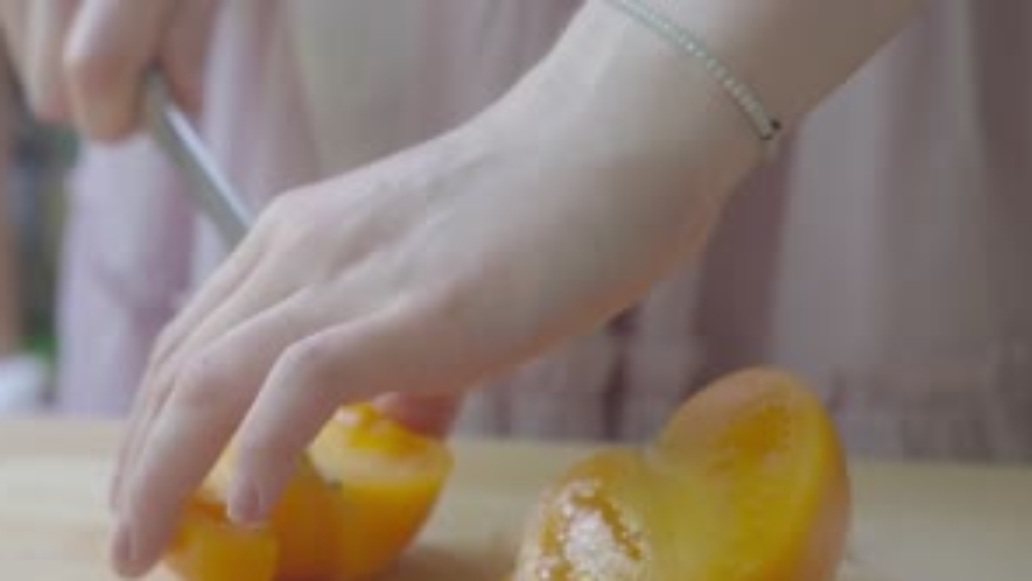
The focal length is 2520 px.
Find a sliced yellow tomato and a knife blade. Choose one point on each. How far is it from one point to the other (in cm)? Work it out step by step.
Sliced yellow tomato: at (694, 537), depth ≈ 60.5 cm
Knife blade: at (194, 162), depth ≈ 71.7 cm
Offset across the image ≈ 16.4 cm
Depth offset = 71.7 − 60.5 = 11.2 cm
Total distance = √(offset across the image² + depth offset²) = √(16.4² + 11.2²) = 19.9 cm
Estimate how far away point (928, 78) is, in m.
0.729
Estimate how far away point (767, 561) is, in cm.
59.3
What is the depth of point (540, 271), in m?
0.587
